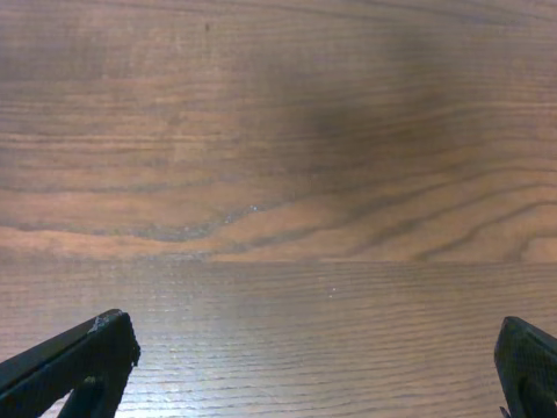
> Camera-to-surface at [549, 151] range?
The depth is 0.273 meters.
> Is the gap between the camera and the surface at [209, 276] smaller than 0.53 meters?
Yes
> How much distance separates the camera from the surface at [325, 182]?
It's roughly 0.270 meters from the lens.
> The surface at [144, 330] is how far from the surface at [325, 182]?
About 0.156 meters.
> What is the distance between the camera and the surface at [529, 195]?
It's roughly 0.266 meters from the lens.
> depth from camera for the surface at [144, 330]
Depth: 0.253 meters.
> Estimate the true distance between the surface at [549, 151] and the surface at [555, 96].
That's roughly 0.048 meters.
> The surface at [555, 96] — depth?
Depth: 0.281 meters.
